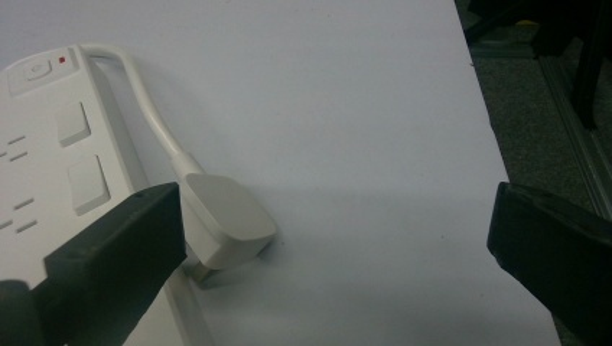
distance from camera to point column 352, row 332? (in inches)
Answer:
4.7 inches
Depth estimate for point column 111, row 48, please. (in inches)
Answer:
8.2 inches
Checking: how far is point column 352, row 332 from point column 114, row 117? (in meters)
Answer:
0.165 meters
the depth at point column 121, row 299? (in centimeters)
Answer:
6.5 centimeters
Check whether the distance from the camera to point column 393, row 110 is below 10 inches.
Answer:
Yes
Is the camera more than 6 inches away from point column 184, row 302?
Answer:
No
